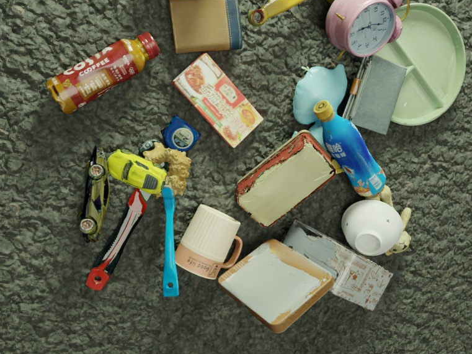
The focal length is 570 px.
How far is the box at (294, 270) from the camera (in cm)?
98.2
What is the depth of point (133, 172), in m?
0.88
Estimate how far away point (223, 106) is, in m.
0.96
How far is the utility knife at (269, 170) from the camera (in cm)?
106.2
